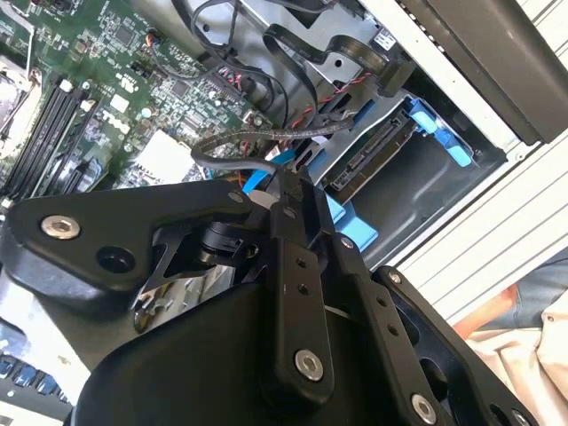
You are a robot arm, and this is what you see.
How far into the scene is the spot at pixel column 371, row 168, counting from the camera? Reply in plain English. Somewhere near 21.1 cm.
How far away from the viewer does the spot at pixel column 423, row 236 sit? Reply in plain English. About 21.9 cm.
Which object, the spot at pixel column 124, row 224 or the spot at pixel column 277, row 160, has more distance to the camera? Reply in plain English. The spot at pixel column 277, row 160 lies farther out.
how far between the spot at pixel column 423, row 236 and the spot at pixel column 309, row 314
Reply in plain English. Close to 16.5 cm.
